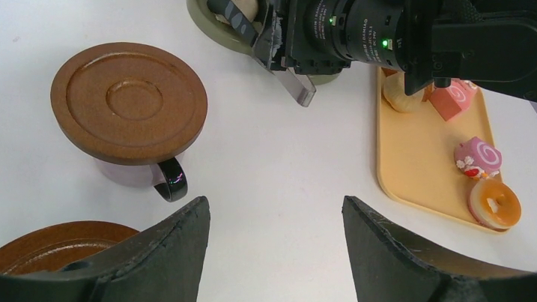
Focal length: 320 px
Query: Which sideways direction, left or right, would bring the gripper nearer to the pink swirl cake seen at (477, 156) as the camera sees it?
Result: right
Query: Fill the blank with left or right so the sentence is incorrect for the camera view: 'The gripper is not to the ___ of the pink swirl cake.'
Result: left
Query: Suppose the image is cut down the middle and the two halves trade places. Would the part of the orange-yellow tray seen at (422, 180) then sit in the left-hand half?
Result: yes
